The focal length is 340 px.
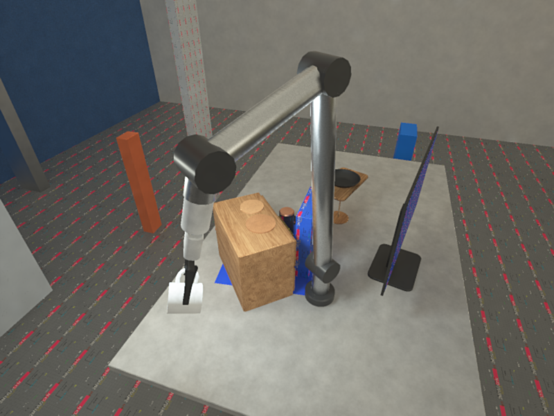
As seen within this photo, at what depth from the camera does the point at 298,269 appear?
127.3 centimetres

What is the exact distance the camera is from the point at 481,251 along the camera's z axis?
2505 millimetres

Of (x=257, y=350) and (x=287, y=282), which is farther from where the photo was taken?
(x=287, y=282)

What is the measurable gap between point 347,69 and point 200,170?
39.7 centimetres

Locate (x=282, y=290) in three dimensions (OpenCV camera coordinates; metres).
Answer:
(0.021, 0.289, 1.184)

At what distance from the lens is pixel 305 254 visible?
1.218 m

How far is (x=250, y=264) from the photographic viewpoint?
1048 mm

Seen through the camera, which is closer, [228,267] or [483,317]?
[228,267]

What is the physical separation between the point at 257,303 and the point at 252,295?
0.170 feet

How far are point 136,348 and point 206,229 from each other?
625mm

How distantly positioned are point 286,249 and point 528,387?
5.176ft

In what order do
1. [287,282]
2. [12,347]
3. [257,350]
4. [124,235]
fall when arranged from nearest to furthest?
1. [257,350]
2. [287,282]
3. [12,347]
4. [124,235]

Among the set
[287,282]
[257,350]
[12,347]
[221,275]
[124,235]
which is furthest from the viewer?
[124,235]

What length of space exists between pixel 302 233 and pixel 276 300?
0.262 meters

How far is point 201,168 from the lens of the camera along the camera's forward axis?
56.0cm

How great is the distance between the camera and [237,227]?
1.136 metres

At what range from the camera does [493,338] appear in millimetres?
1914

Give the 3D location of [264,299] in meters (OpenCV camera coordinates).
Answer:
(-0.045, 0.319, 1.171)

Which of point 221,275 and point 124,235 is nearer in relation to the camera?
point 221,275

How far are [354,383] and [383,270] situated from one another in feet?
1.547

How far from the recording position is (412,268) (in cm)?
131.6

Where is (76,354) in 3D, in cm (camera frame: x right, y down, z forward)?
(-109.8, 80.2, 184.3)

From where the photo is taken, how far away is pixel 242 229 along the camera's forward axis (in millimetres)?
1126
